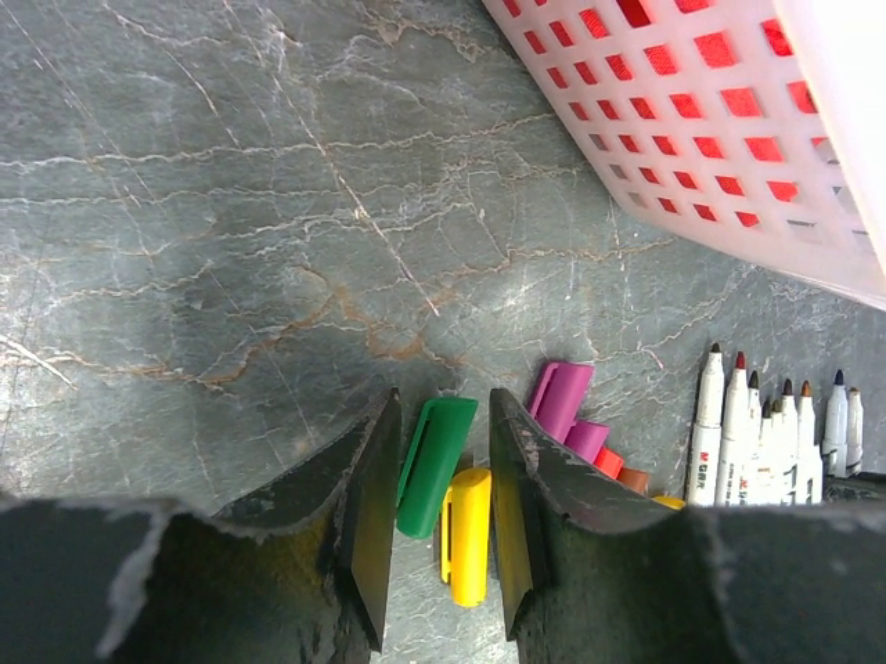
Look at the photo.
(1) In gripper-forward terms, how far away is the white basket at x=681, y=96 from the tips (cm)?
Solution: about 1.8 cm
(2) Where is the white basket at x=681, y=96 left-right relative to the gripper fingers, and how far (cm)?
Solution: right: 4.6 cm
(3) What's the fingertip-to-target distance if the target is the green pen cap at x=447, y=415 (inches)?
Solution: about 0.2 in
